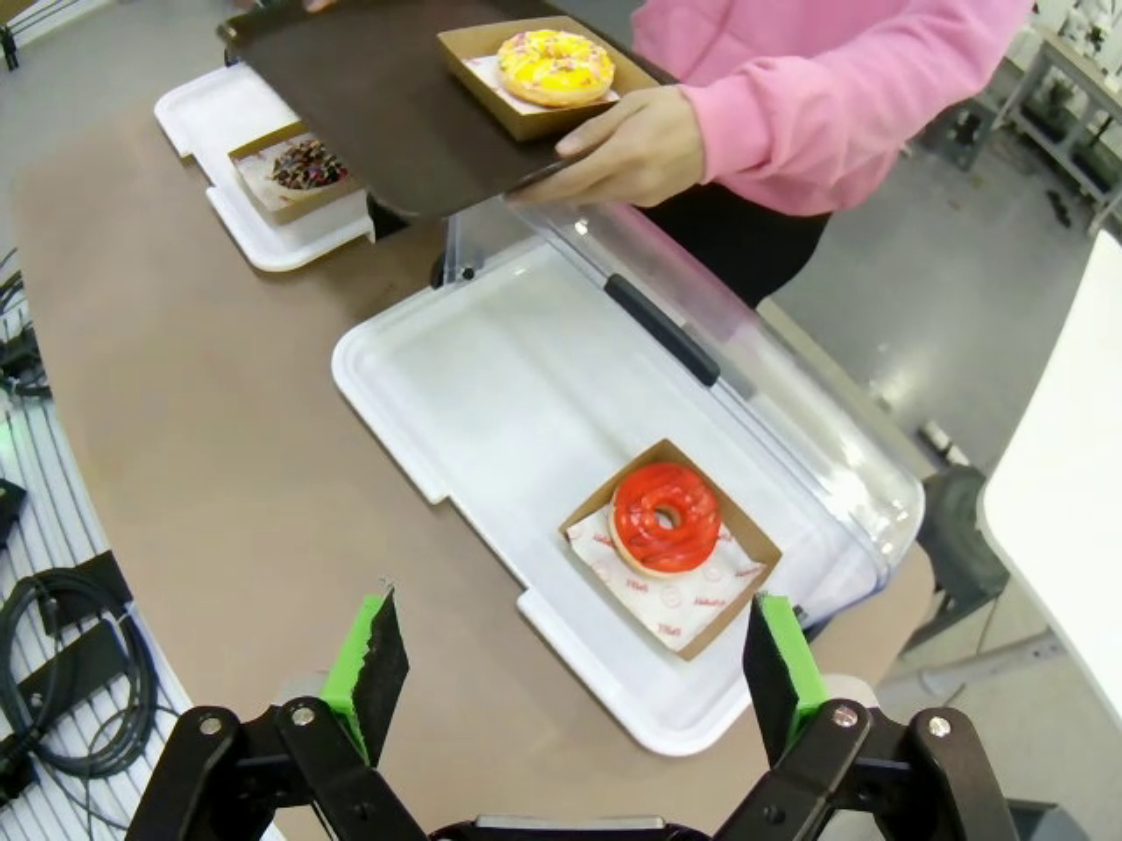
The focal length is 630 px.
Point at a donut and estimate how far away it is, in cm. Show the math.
Position in the image: (660, 551)
Edges: (664, 463), (664, 575)
Span in pixels = 575 - 463 = 112 px
True span ≈ 9.2 cm
Distance from the camera = focal length × true span / span in pixels = 630 × 9.2 / 112 = 51.8 cm
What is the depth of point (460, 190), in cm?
38.5
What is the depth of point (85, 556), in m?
0.556
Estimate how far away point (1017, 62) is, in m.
3.247
